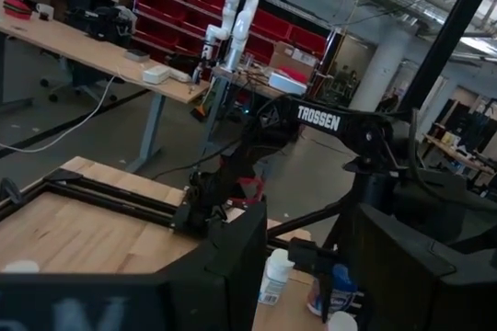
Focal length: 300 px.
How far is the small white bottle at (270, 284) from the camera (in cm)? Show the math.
Physical size ≈ 9.4 cm
Edges: (263, 303), (285, 250)
Size in pixels = √((285 − 263)² + (303 − 250)²) = 57 px
Depth = focal length × physical size ÷ size in pixels = 300 × 9.4 ÷ 57 = 49.5 cm
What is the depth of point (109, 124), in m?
3.157
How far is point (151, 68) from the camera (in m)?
2.294
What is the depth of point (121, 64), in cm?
231.6
